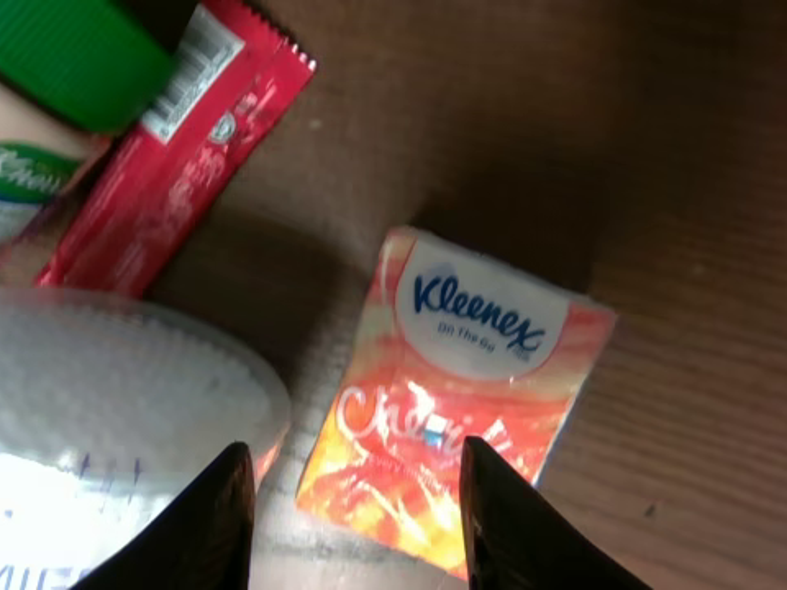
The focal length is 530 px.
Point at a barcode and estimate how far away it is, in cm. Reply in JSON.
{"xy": [209, 48], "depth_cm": 13.5}
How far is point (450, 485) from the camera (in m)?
0.122
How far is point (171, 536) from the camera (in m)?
0.064
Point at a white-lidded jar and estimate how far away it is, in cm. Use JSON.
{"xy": [66, 395], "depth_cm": 10.4}
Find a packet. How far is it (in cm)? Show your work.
Location: (477, 346)
Endpoints: (391, 546), (506, 265)
Apparent size = √((506 - 391)² + (546 - 265)²) = 304 px
Real size ≈ 7.2 cm
Distance = focal length · real size / apparent size = 530 · 7.2 / 304 = 12.6 cm
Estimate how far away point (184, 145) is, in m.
0.139
